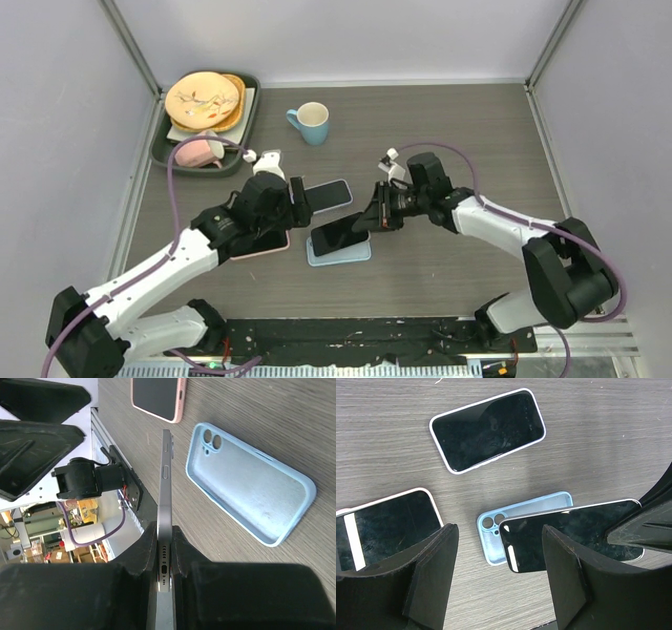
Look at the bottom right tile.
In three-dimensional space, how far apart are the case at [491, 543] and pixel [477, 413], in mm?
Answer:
174 mm
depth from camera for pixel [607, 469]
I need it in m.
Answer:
0.352 m
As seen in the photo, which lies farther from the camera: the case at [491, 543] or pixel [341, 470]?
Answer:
the case at [491, 543]
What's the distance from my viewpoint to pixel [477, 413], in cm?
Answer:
26.3 cm
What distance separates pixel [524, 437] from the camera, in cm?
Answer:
28.7 cm
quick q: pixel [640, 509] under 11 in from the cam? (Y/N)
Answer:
Y
